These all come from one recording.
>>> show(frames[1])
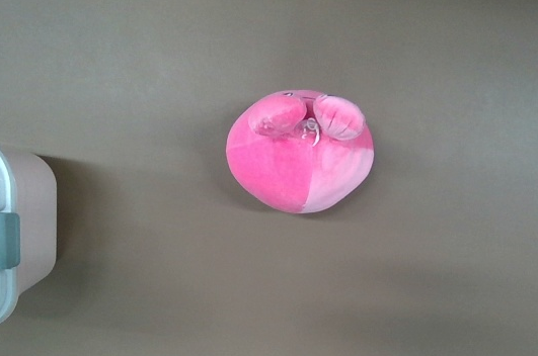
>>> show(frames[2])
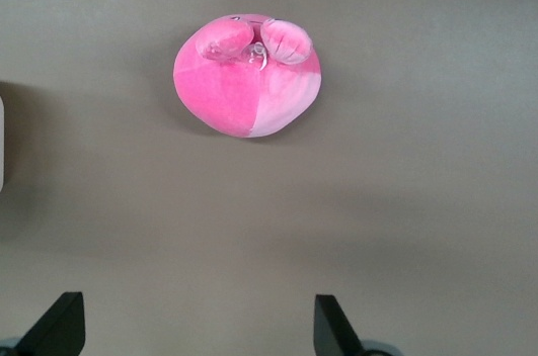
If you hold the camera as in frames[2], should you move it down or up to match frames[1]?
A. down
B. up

B.

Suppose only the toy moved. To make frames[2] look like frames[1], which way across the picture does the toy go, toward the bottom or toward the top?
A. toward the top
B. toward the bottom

B.

